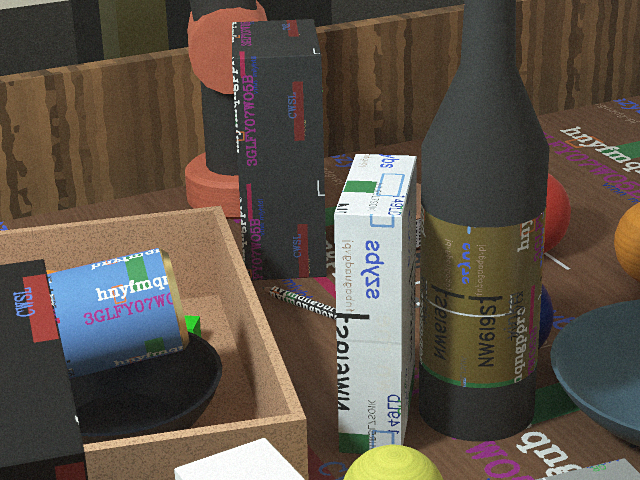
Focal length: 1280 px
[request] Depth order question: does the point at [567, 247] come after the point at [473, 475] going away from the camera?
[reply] yes
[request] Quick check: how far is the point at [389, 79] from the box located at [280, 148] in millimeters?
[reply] 378 millimeters
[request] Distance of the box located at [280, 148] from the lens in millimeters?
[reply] 975 millimeters
